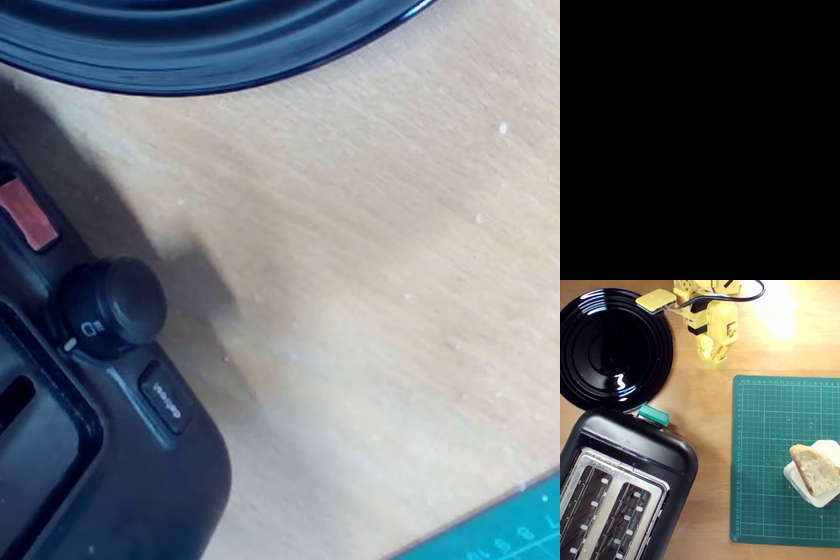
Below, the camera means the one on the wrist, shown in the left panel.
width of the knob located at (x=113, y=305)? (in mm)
I'd estimate 37 millimetres.
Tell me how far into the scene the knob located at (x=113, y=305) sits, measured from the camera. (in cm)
Around 25.8 centimetres.
